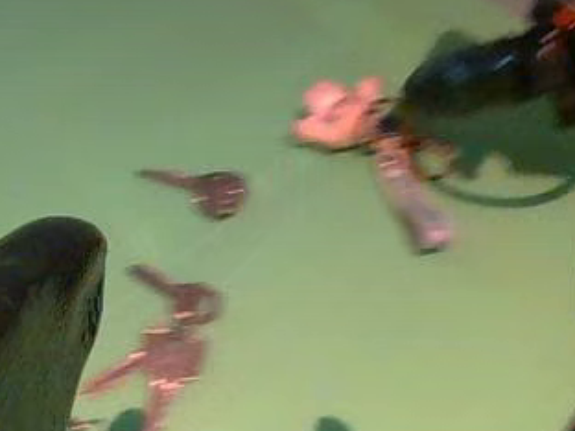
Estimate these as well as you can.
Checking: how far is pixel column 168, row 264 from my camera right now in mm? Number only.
332
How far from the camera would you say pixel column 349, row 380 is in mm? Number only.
312
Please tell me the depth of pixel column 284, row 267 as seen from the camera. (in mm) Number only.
341
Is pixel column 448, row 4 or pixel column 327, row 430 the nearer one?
pixel column 327, row 430
